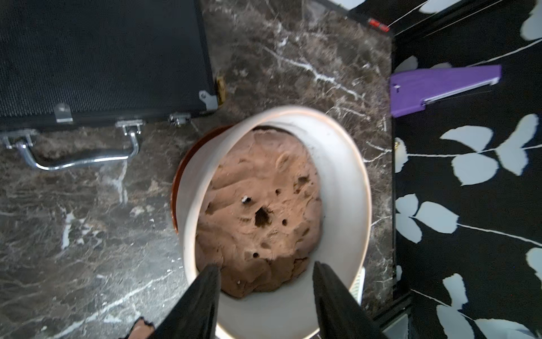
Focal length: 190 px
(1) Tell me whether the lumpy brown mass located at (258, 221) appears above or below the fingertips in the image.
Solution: Above
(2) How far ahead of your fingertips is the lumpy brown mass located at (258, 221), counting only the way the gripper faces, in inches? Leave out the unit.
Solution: 4.3
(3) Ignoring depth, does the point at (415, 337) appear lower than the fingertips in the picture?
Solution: Yes
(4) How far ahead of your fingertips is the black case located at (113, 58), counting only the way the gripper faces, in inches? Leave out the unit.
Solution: 6.3
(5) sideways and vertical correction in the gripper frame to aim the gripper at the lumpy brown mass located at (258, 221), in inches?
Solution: left by 0.3; down by 2.7
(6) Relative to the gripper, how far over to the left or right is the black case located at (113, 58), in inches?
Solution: left by 6.2
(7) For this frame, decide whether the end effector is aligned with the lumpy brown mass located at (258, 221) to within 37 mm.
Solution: No
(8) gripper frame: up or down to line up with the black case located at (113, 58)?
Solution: up
